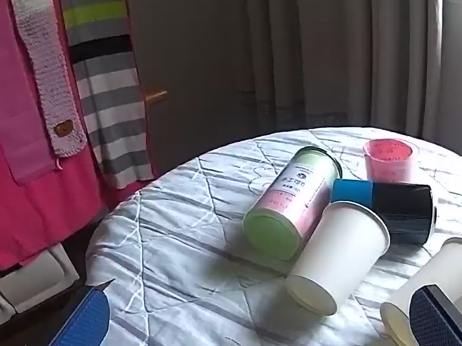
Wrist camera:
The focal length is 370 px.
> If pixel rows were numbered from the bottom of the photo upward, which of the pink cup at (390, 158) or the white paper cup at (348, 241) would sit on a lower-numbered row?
The white paper cup
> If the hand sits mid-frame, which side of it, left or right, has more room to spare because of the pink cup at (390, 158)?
Left
